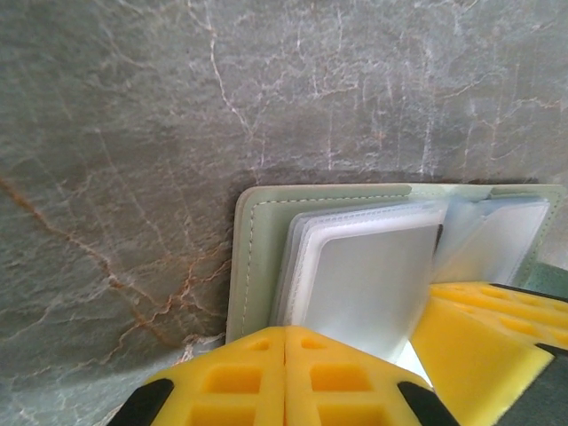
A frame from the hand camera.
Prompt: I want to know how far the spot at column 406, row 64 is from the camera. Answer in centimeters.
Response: 9.2 cm

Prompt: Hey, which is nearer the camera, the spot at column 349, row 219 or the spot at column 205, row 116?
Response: The spot at column 205, row 116

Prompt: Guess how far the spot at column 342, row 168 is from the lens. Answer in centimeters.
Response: 9.5 cm

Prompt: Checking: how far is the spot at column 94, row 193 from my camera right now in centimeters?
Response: 6.7 cm

